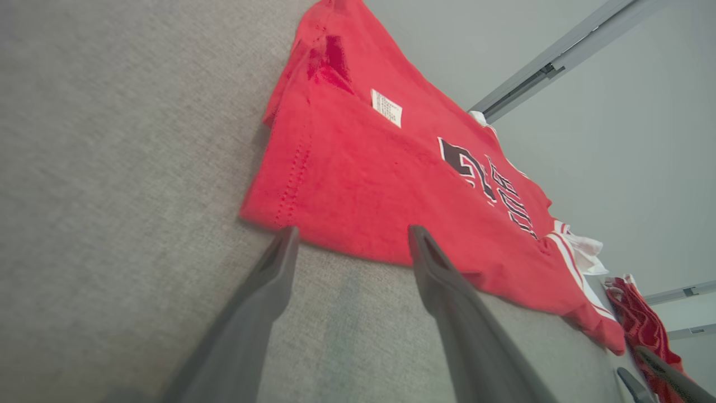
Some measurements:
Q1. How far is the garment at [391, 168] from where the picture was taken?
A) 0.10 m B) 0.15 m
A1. B

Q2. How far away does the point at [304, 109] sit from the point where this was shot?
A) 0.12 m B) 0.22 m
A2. A

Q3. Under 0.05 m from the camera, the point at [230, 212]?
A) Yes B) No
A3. B

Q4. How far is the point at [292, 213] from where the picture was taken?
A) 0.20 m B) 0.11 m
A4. B

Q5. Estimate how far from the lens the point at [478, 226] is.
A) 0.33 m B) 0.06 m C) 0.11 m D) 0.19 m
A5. D

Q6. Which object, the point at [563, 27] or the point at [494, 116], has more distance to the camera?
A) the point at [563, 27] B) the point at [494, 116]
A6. B

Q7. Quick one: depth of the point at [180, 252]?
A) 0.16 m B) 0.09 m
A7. B

